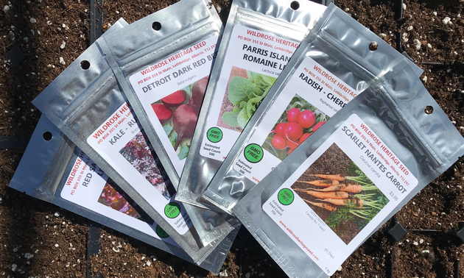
(1) How much does the silver mylar seed packet at x=118, y=143 measure along its longest side? Roughly is fine.
Solution: 0.14 metres.
(2) Let me know the depth of the silver mylar seed packet at x=118, y=143. Roughly is fine.
Solution: 0.24 metres.
